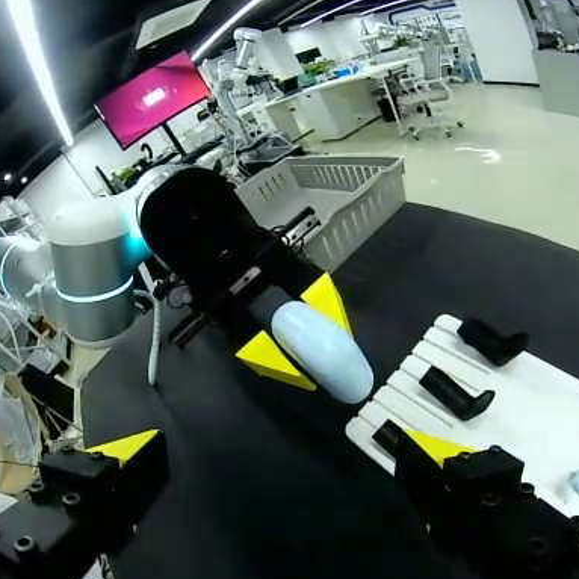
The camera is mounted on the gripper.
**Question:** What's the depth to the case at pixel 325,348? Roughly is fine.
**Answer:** I'd estimate 13 cm.

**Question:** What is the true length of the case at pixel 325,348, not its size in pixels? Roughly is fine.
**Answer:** 6 cm or so.

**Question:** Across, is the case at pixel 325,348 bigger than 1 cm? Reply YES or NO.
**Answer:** YES

